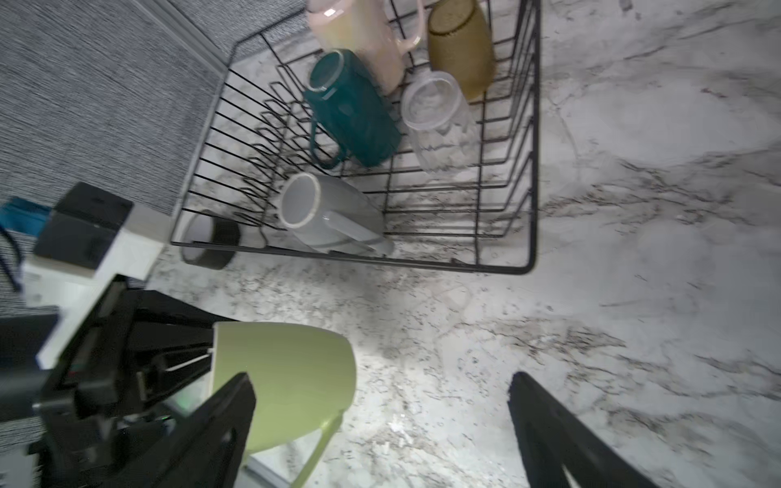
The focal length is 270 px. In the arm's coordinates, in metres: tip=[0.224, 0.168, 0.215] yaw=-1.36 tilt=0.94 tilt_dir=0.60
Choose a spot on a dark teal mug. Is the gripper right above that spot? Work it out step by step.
Dark teal mug: pixel (348, 105)
Going straight down, the gripper lands at: (478, 368)
Offset right in the image ≈ -0.076 m
Offset up in the image ≈ 0.226 m
Image right, in the arm's axes = (cos(yaw), sin(yaw)) = (cos(-1.36), sin(-1.36)) = (0.209, -0.978)
Image up, in the arm's axes = (-sin(yaw), cos(yaw)) = (0.978, 0.209)
Move = offset right · image right + offset up · image up = -0.076 · (0.209, -0.978) + 0.226 · (0.978, 0.209) = (0.205, 0.122) m
Goal = tip + move = (0.224, 0.168) + (0.205, 0.122) = (0.429, 0.290) m
Distance to move = √(0.205² + 0.122²) = 0.239 m
Lined up (within 0.02 m)? 0.239 ≥ 0.02, so no
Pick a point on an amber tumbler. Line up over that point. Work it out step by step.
Amber tumbler: pixel (459, 33)
Going straight down, the gripper lands at: (478, 368)
Offset right in the image ≈ 0.034 m, after correcting for the viewing angle (in raw pixels, the point is left of the landing spot)
Offset up in the image ≈ 0.282 m
Image right, in the arm's axes = (cos(yaw), sin(yaw)) = (cos(-1.36), sin(-1.36)) = (0.209, -0.978)
Image up, in the arm's axes = (-sin(yaw), cos(yaw)) = (0.978, 0.209)
Move = offset right · image right + offset up · image up = 0.034 · (0.209, -0.978) + 0.282 · (0.978, 0.209) = (0.283, 0.026) m
Goal = tip + move = (0.224, 0.168) + (0.283, 0.026) = (0.507, 0.194) m
Distance to move = √(0.283² + 0.026²) = 0.284 m
Lined up before the move (within 0.02 m)? 0.284 ≥ 0.02, so no
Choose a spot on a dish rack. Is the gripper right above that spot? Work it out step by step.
Dish rack: pixel (462, 222)
Going straight down, the gripper lands at: (478, 368)
Offset right in the image ≈ 0.001 m
Offset up in the image ≈ 0.142 m
Image right, in the arm's axes = (cos(yaw), sin(yaw)) = (cos(-1.36), sin(-1.36)) = (0.209, -0.978)
Image up, in the arm's axes = (-sin(yaw), cos(yaw)) = (0.978, 0.209)
Move = offset right · image right + offset up · image up = 0.001 · (0.209, -0.978) + 0.142 · (0.978, 0.209) = (0.139, 0.029) m
Goal = tip + move = (0.224, 0.168) + (0.139, 0.029) = (0.363, 0.197) m
Distance to move = √(0.139² + 0.029²) = 0.142 m
Lined up (within 0.02 m)? 0.142 ≥ 0.02, so no
